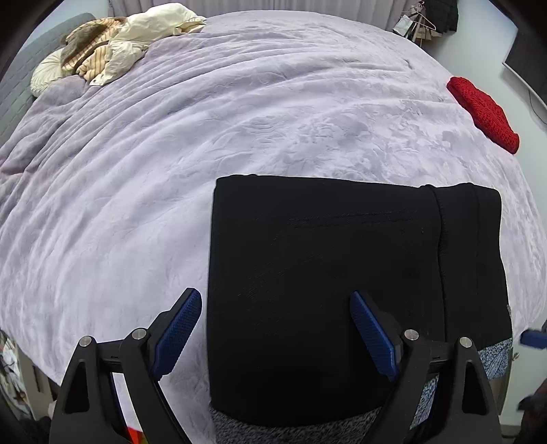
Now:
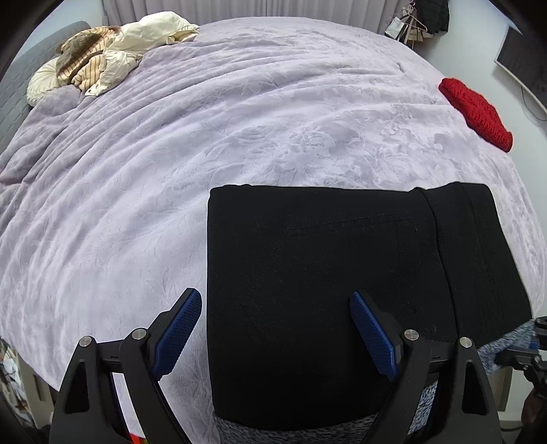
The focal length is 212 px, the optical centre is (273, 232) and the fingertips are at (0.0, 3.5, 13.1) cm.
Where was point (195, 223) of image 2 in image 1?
[200, 212]
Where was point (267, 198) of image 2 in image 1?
[275, 189]
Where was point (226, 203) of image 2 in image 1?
[232, 194]
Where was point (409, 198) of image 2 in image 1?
[418, 195]
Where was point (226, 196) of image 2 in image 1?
[232, 186]
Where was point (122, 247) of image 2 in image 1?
[125, 235]
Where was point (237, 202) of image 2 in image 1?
[244, 192]
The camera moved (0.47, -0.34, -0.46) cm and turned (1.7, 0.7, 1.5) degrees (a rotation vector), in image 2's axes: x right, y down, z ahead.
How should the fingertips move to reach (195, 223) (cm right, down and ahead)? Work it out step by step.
In image 1: (200, 212)
Lens distortion: small
With the camera's turn undone = (200, 212) rotated by (-1.7, -0.7, -1.5) degrees = (197, 220)
Shift in y = 220 - 223 = -3 px, too small to triangulate
Depth by eye ≈ 20.2 cm
Right of the camera ≈ -7.9 cm
Down from the camera ≈ -0.9 cm
From the fingertips = (right, down, depth) - fingertips = (-7.9, -0.9, 20.2) - (0.0, 3.5, 13.1) = (-7.9, -4.4, 7.1) cm
Between the fingers? no
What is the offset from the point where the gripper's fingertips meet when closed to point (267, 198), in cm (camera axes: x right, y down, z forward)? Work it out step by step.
In image 1: (275, 189)
Lens distortion: small
With the camera's turn undone = (275, 189) rotated by (-1.7, -0.7, -1.5) degrees = (271, 196)
Shift in x = 271 - 267 = 4 px, too small to triangulate
Depth by eye ≈ 16.8 cm
Right of the camera = (x - centre x) × depth / focal length = (267 - 273) × 16.8 / 212 = -0.5 cm
Down from the camera = (y - centre y) × depth / focal length = (198 - 232) × 16.8 / 212 = -2.7 cm
From the fingertips = (right, down, depth) - fingertips = (-0.5, -2.7, 16.8) - (0.0, 3.5, 13.1) = (-0.5, -6.2, 3.7) cm
Between the fingers? no
